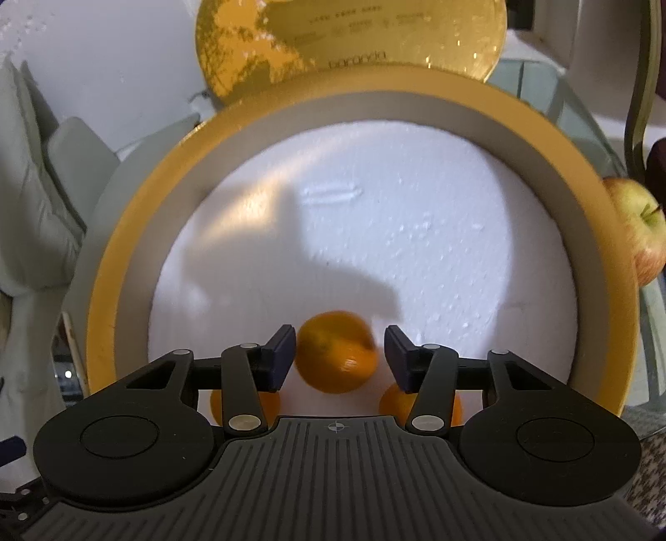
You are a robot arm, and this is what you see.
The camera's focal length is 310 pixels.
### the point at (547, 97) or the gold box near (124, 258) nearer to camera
the gold box near (124, 258)

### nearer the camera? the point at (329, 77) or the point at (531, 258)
the point at (531, 258)

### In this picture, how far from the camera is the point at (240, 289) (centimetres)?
23.8 cm

